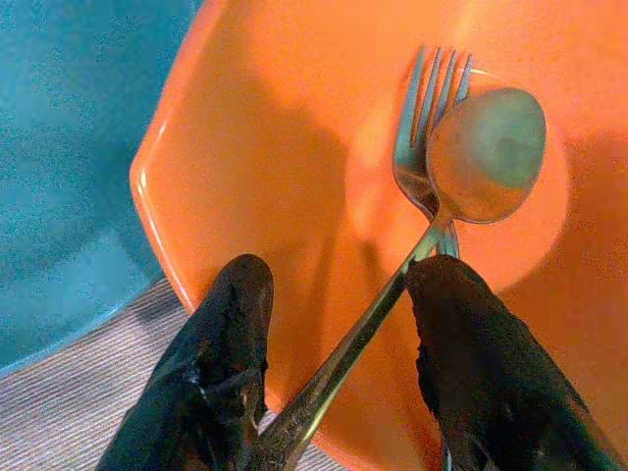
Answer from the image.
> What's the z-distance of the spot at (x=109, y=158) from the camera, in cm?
I'd estimate 13.6 centimetres.
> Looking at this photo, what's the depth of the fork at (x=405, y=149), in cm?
14.4 centimetres or so.
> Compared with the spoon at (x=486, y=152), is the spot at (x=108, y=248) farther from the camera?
no
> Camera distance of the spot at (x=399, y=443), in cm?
Maybe 9.8 centimetres.
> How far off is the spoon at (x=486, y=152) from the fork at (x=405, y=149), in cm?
It comes to 2.9 centimetres.
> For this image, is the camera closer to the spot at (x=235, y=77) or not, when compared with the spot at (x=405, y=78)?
yes
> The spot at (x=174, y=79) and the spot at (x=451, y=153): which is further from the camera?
The spot at (x=451, y=153).
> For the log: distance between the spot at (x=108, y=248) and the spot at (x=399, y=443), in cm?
~9.9 centimetres
